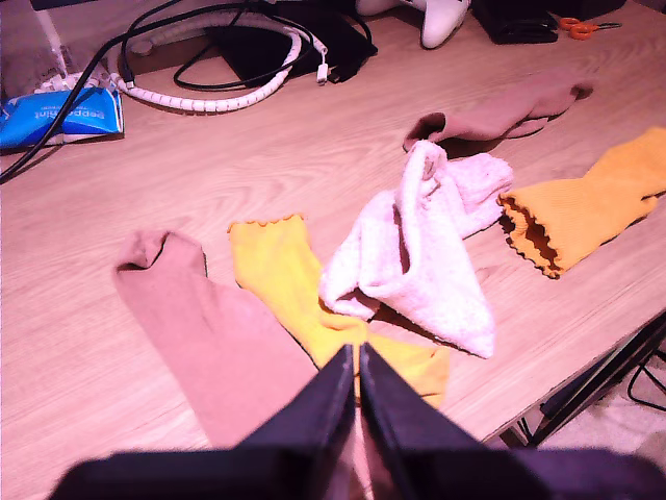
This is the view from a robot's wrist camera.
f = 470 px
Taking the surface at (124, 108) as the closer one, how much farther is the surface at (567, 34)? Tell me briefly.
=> 0.086 m behind.
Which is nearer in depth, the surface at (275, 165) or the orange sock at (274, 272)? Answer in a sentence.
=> The closer one is the orange sock at (274, 272).
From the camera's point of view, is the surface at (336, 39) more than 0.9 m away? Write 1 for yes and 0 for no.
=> 0
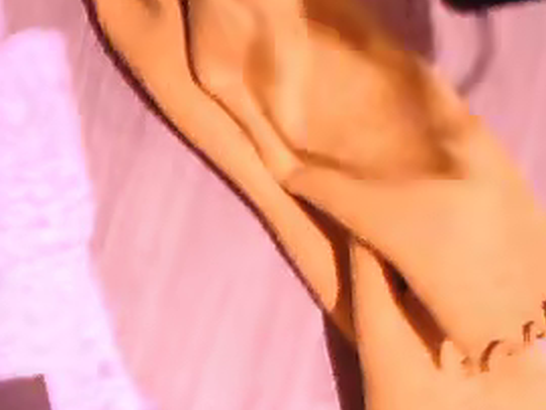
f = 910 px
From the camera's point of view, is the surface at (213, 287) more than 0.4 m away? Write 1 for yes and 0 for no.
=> 0
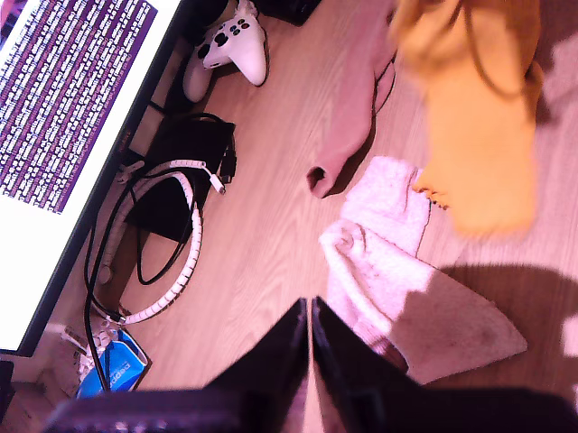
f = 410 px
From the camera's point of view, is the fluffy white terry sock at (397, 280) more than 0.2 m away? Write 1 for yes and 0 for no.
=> 1
